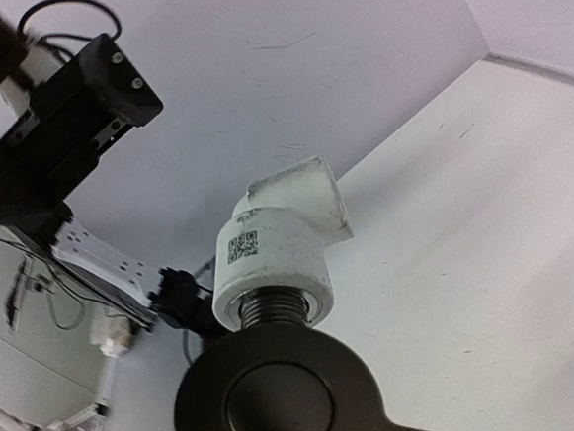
Along the viewing direction, how far away is the surface at (90, 126)? No need to be exact. around 20 cm
Given the surface at (346, 174) and the surface at (556, 251), return the one farther from the camera. the surface at (346, 174)
How far does the surface at (316, 234) lie from the point of view of this shot? No need to be exact. around 12 cm
Give the depth of the surface at (42, 211) relative to the camera. No need to be exact. around 18 cm
Compare the depth of the surface at (35, 374) and the surface at (188, 102); which is closer to the camera? the surface at (188, 102)
Can you estimate how far the surface at (90, 126) is from the surface at (42, 211)? No need to be exact. around 7 cm
